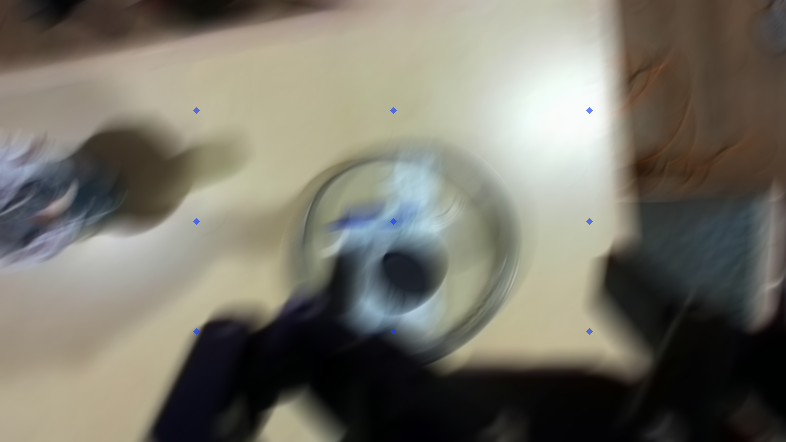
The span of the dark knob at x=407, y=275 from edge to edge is 54mm.
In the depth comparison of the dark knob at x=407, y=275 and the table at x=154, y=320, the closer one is the dark knob.
